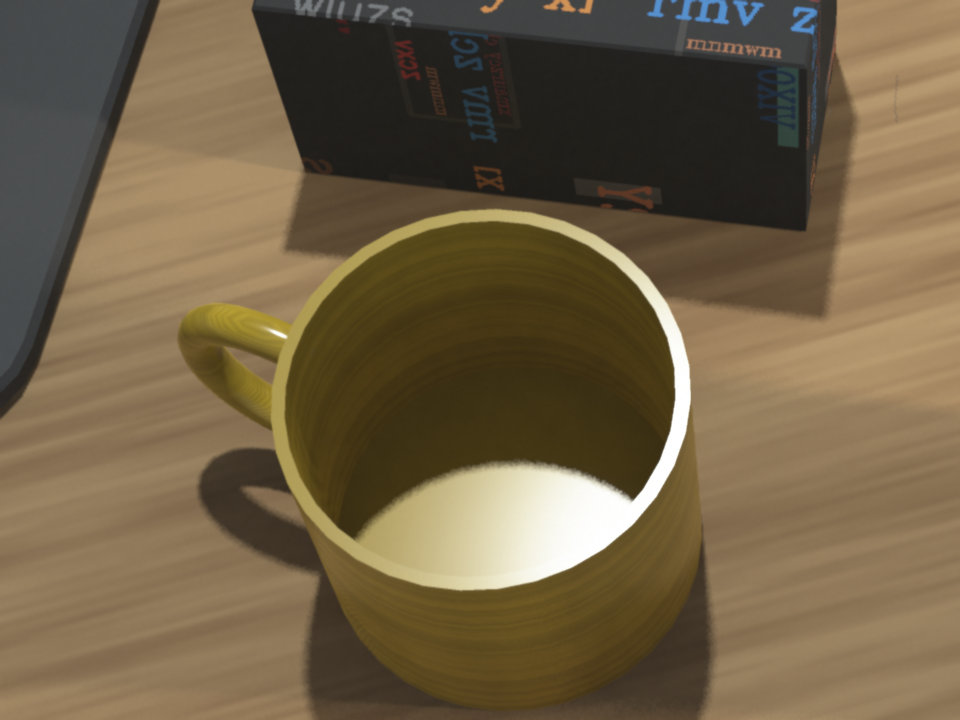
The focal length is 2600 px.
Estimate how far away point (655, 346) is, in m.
0.59
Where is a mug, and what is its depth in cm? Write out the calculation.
Pixel: (482, 451)
Edges: (370, 244), (634, 664)
Apparent span = sqrt((634 - 370)^2 + (664 - 244)^2) = 496 px
True span: about 11.9 cm
Depth = focal length * true span / apparent span = 2600 * 11.9 / 496 = 62.4 cm
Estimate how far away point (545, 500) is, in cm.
63.5
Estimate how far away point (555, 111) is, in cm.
63.5
